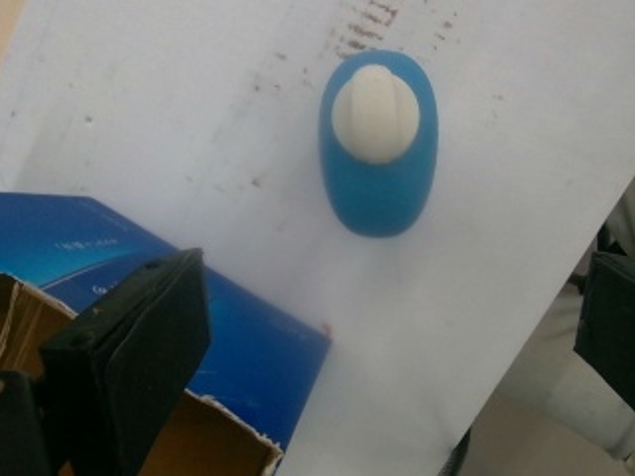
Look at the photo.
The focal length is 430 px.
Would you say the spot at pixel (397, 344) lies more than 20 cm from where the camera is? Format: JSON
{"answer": true}

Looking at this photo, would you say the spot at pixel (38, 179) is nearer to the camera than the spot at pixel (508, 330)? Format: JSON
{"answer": false}

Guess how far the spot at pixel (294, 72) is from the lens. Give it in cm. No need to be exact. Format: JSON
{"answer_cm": 35}

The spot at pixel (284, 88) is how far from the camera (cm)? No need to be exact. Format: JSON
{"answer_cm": 35}

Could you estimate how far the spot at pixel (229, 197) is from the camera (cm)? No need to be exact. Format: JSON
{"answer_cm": 37}

